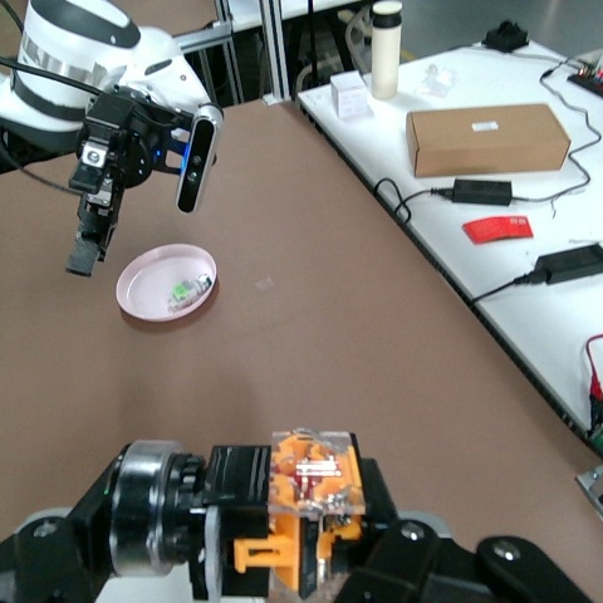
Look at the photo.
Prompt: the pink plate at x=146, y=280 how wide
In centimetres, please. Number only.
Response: 18.4

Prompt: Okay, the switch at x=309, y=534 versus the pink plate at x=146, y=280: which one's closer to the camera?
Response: switch

